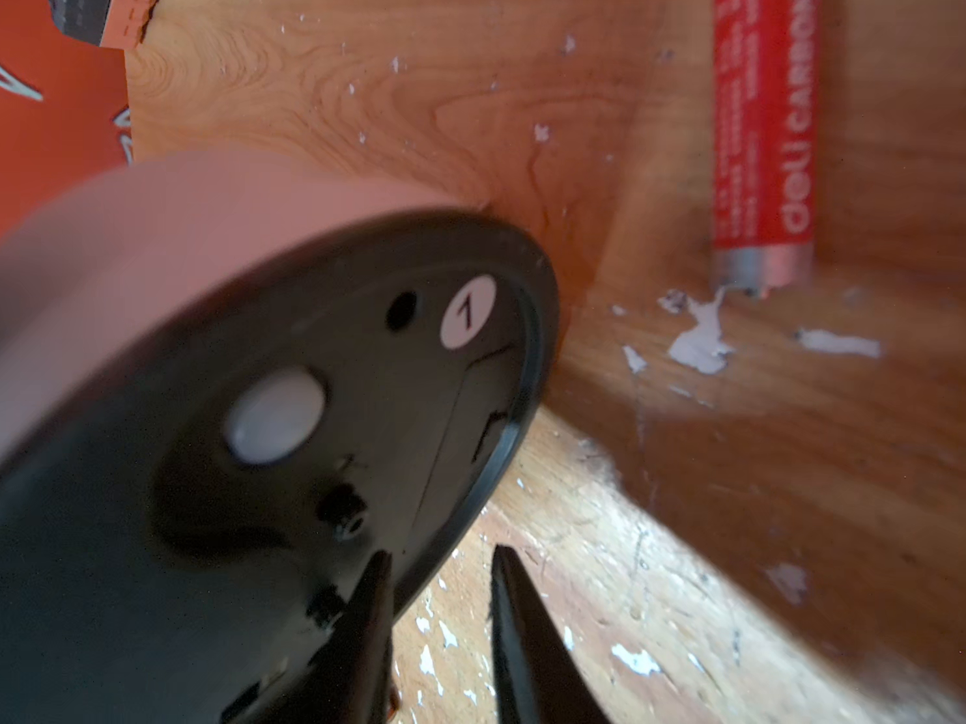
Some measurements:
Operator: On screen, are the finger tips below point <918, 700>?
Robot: no
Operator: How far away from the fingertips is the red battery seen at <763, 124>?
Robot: 9.7 centimetres
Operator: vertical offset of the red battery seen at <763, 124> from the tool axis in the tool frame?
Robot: up by 8.3 centimetres
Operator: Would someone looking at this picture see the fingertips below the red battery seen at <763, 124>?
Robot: yes
